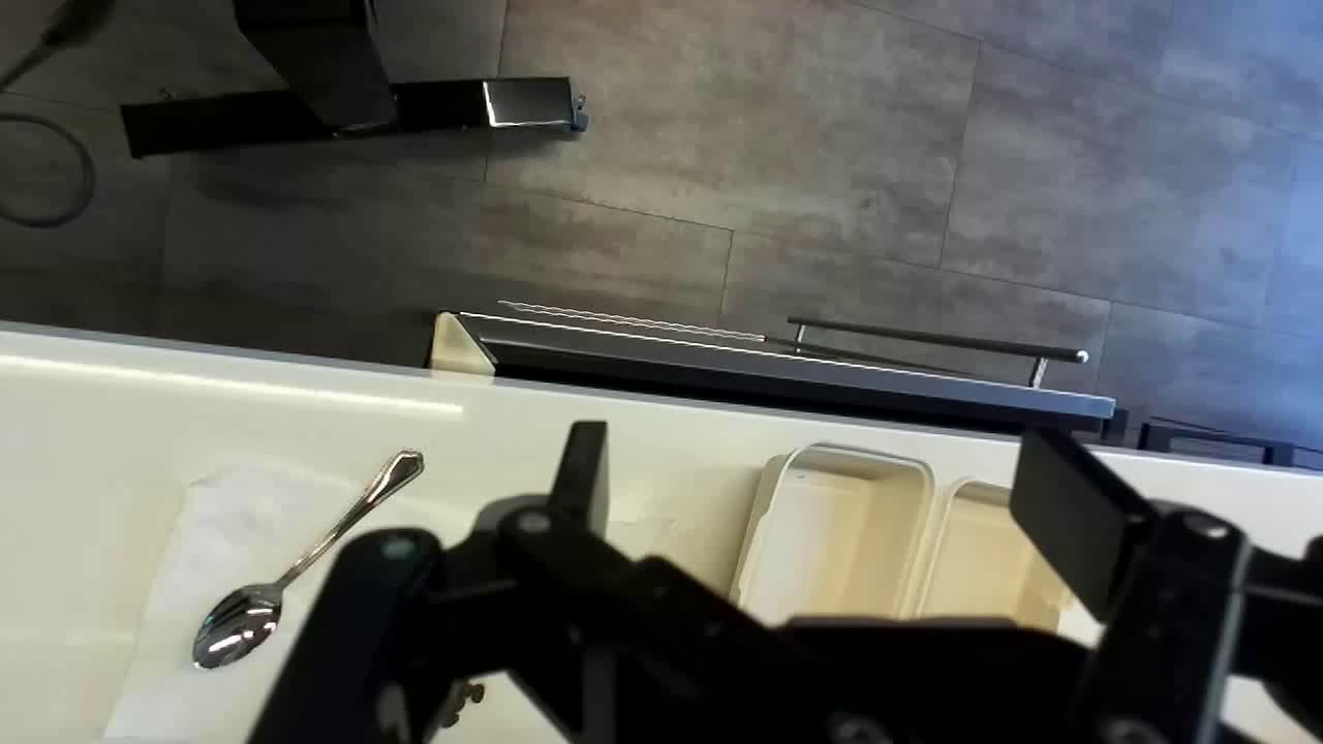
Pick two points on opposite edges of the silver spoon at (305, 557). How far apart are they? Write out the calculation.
Real size ≈ 18.0 cm
Edge pixels: (198, 665), (413, 450)
Size in pixels = √((413 - 198)² + (665 - 450)²) = 304 px
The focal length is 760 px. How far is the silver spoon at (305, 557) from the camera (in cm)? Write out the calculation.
Depth = focal length × real size / size in pixels = 760 × 18.0 / 304 = 45.0 cm
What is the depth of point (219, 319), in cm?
126.2
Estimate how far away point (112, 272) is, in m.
1.23
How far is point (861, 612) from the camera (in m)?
0.56
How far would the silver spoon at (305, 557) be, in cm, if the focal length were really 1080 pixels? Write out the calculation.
Depth = focal length × real size / size in pixels = 1080 × 18.0 / 304 = 63.9 cm
